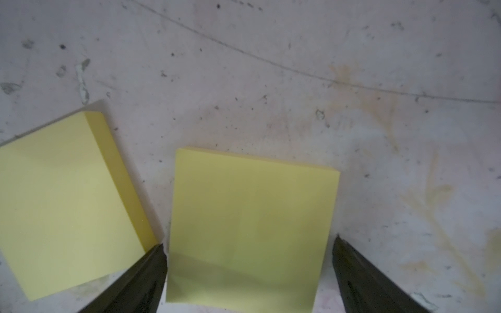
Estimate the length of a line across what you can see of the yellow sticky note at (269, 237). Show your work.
True span ≈ 7.7 cm
Edges: (171, 223), (325, 246)
Span in pixels = √((325 − 171)² + (246 − 223)²) = 156 px
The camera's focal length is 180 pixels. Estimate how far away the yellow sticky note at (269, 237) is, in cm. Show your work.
Depth = focal length × true span / span in pixels = 180 × 7.7 / 156 = 8.9 cm
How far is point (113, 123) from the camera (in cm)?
9.4
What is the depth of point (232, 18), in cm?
8.5
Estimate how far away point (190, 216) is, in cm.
8.8
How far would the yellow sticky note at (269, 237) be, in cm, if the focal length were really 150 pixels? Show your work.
Depth = focal length × true span / span in pixels = 150 × 7.7 / 156 = 7.4 cm
